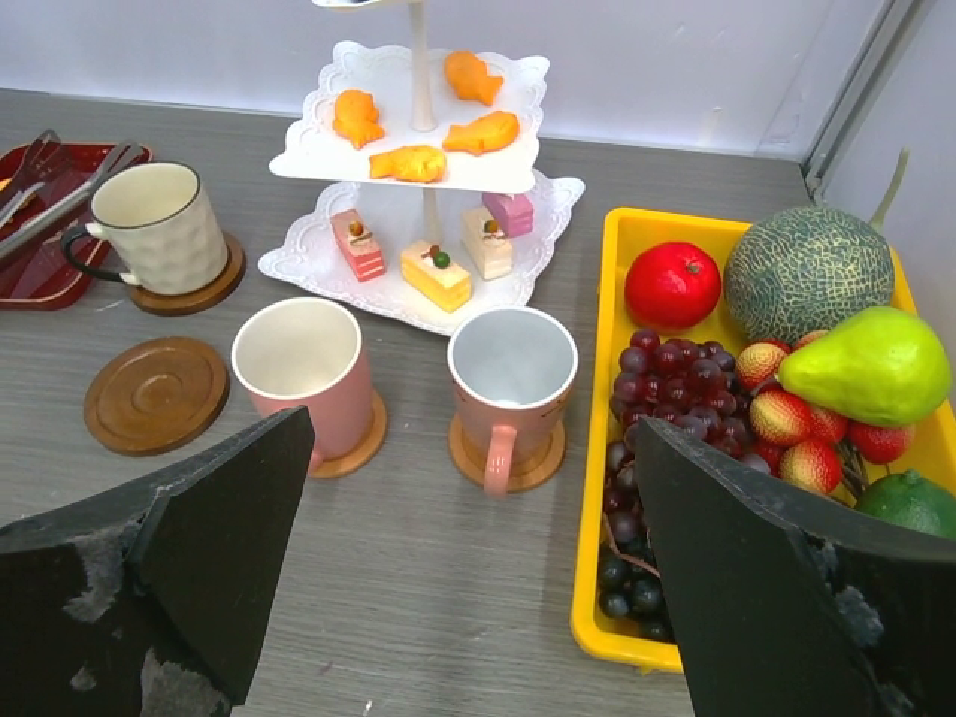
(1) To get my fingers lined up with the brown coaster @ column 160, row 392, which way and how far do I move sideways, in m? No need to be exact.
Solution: Left by 0.26 meters.
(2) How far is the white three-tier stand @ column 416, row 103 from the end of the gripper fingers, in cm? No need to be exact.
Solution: 38 centimeters.
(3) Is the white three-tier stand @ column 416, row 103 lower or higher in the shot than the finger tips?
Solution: Higher.
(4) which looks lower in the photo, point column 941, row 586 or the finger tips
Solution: Point column 941, row 586.
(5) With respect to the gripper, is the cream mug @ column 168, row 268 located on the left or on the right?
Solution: Left.
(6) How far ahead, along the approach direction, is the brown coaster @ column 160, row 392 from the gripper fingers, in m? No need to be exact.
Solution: 0.20 meters.
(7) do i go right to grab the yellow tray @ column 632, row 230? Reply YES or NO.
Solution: YES.
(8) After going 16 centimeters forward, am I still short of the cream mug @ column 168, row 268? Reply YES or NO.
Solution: YES.
